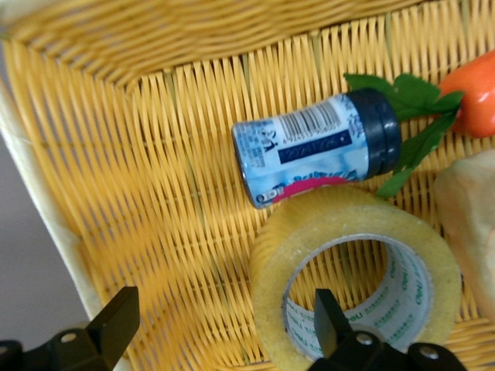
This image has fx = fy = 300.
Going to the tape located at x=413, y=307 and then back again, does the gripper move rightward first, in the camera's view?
yes
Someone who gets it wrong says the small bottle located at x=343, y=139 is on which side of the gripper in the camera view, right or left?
left
